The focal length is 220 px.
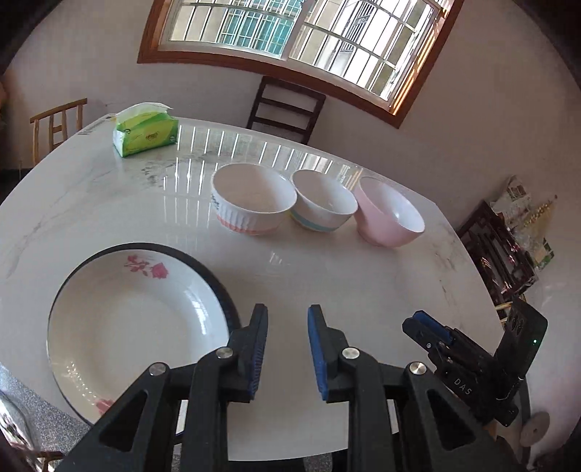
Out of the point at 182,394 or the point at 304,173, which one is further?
the point at 304,173

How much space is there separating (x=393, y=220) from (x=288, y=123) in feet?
3.256

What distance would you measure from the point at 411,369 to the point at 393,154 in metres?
1.498

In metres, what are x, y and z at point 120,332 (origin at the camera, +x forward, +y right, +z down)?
(0.155, -0.155, 0.075)

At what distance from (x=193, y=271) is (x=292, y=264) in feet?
0.462

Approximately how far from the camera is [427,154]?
1.225 m

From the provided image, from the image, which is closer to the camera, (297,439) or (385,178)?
(297,439)

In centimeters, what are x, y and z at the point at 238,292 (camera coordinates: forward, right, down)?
(24.4, -5.4, 4.7)

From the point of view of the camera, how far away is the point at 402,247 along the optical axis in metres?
0.433

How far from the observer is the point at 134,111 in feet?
0.995

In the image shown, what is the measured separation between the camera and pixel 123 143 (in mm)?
306

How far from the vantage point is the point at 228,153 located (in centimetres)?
44.6

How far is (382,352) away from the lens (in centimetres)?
25.0

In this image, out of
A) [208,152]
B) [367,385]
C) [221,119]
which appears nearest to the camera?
[367,385]

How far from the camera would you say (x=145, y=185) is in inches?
11.90

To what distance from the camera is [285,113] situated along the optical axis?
1011 millimetres

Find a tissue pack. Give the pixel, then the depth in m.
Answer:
(145, 133), 0.329 m

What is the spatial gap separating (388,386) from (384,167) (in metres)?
1.517

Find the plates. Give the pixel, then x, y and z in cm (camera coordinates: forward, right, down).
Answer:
(134, 320), at (16.8, -14.4, 6.5)
